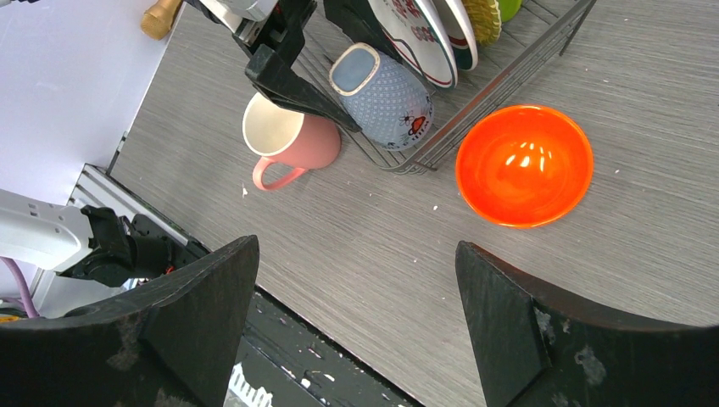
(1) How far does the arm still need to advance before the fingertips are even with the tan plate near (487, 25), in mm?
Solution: 250 mm.
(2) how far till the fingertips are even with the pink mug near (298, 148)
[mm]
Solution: 213 mm.
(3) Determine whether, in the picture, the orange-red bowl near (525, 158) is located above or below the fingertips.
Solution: Above.
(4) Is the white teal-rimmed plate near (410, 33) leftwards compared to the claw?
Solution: No.
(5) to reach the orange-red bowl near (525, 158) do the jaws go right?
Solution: Yes.
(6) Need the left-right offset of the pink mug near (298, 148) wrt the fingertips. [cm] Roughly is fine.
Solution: Left 7 cm.
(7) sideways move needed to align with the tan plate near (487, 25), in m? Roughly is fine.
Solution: Right 0.12 m.
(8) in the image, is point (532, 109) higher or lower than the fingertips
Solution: Higher.
